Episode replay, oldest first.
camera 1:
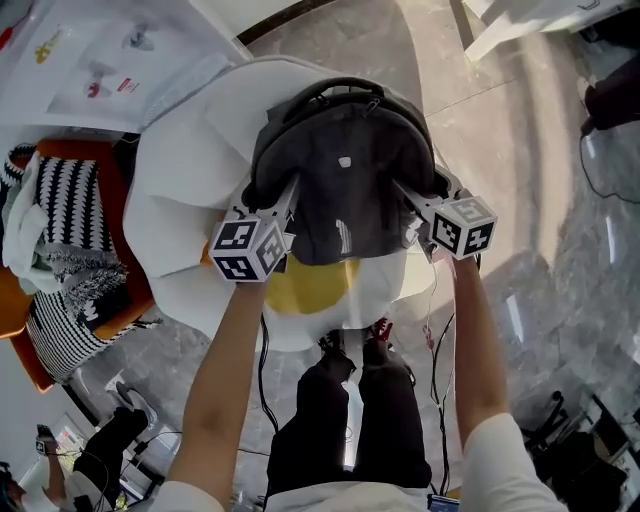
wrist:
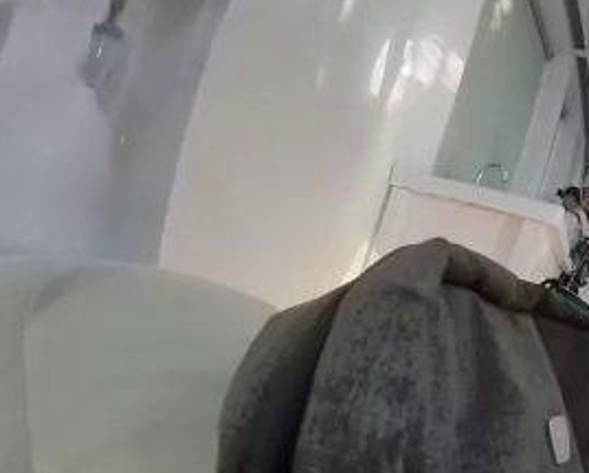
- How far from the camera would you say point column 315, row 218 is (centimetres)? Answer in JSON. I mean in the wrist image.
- {"result_cm": 86.3}
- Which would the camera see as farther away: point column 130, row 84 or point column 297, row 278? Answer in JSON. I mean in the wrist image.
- {"result": "point column 297, row 278"}
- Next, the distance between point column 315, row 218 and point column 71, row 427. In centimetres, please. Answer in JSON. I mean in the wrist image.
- {"result_cm": 76.4}
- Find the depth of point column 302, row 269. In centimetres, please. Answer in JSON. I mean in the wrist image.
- {"result_cm": 86.8}
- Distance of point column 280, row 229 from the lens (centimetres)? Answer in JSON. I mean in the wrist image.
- {"result_cm": 79.7}
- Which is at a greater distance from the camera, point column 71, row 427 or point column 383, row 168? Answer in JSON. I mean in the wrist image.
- {"result": "point column 383, row 168"}
